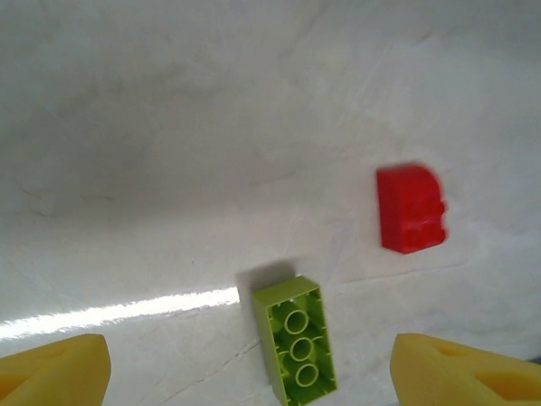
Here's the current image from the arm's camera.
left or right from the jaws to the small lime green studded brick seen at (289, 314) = Right
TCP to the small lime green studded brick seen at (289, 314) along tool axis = 71 mm
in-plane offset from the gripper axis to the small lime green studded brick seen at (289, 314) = 21 mm right, 49 mm down
